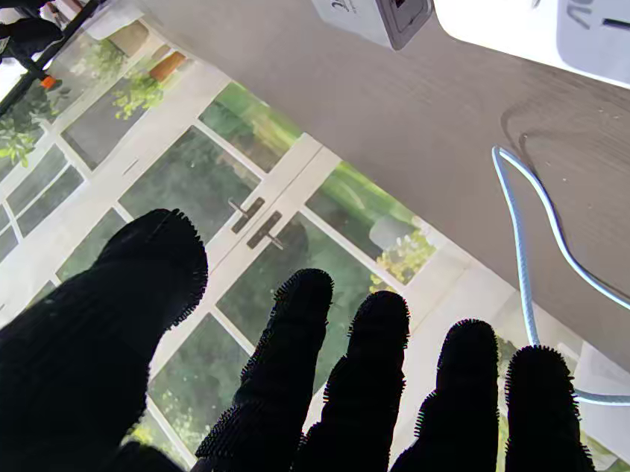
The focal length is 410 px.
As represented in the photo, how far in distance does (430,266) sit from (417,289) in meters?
0.034

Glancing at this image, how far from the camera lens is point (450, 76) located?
219 mm

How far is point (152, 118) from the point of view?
778mm

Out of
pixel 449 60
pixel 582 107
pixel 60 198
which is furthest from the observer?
pixel 60 198

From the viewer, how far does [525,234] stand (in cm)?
31.0

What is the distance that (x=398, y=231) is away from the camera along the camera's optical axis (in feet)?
1.845

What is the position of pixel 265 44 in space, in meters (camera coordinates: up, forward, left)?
(0.195, 0.418, 0.050)

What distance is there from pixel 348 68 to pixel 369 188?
0.944ft

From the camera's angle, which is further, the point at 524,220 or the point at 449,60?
the point at 524,220

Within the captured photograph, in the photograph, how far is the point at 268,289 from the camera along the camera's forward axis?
605mm

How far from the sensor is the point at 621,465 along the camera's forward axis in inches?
15.28

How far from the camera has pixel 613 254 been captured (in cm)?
23.6

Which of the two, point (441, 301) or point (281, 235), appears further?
point (281, 235)

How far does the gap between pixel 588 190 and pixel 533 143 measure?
37 millimetres

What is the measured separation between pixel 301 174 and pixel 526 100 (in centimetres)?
46.5

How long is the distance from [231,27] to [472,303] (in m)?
0.429

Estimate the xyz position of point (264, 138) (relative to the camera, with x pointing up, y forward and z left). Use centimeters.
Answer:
(16.1, 67.9, 8.3)

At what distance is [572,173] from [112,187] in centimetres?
75.3

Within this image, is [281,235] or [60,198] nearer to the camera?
[281,235]

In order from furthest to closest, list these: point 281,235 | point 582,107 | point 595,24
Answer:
point 281,235, point 582,107, point 595,24

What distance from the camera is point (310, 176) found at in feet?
2.070

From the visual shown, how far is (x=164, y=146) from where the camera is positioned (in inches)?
29.49

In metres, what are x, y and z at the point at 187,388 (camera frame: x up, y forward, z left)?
(-0.225, 0.599, 0.186)
